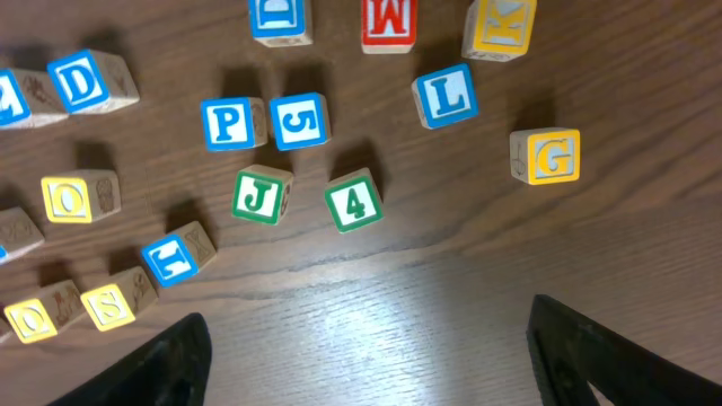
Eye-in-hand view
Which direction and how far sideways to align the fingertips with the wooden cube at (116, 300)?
Left: 16.8 centimetres
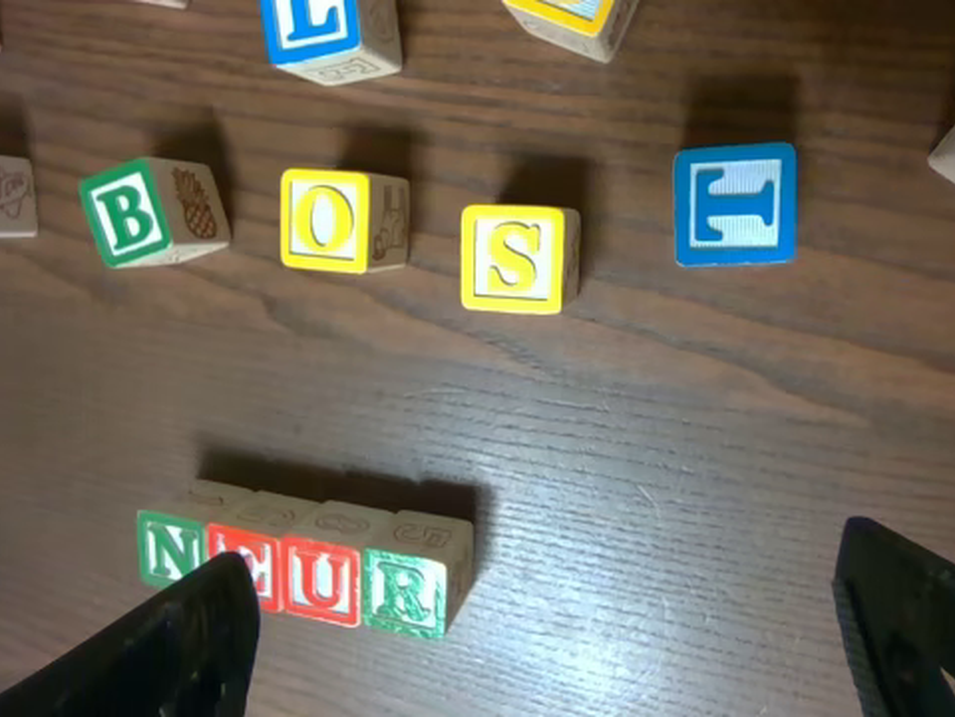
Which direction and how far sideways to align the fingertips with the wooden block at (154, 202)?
Left: 12.1 centimetres
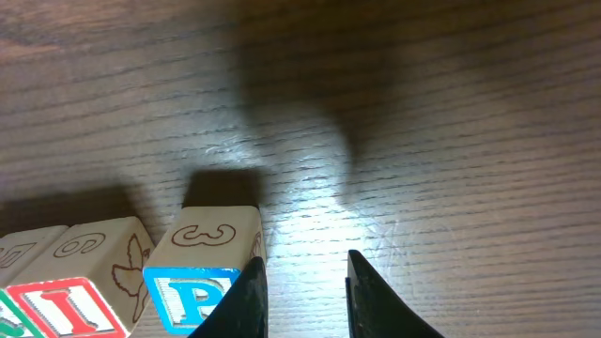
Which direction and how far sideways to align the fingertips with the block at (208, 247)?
Left: 2.8 centimetres
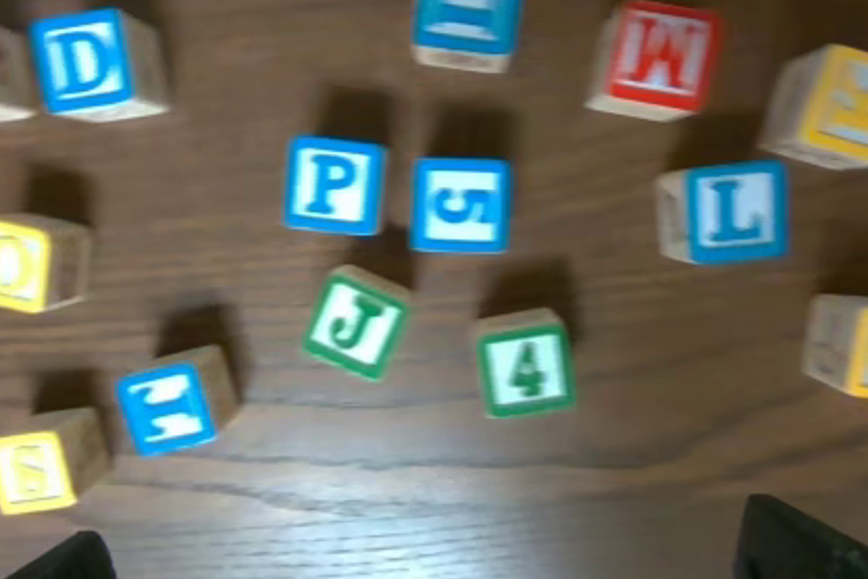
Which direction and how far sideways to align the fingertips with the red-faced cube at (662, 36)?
Right: 7.9 centimetres
